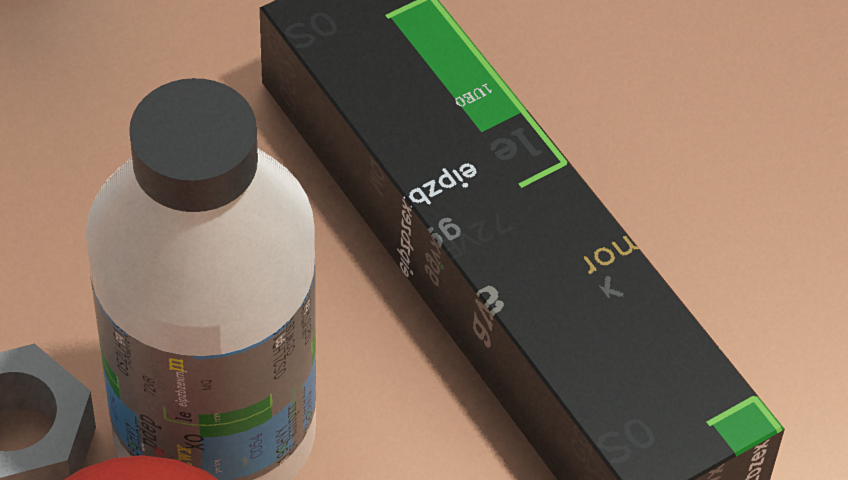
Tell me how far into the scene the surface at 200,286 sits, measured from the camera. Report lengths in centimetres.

63.1 cm

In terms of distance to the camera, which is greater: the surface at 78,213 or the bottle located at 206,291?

the surface at 78,213

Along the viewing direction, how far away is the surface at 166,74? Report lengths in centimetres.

80.0 cm

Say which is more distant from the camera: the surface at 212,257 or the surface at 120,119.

the surface at 120,119

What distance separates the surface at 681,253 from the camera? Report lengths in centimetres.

76.8 cm

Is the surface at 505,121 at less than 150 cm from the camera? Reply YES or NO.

YES

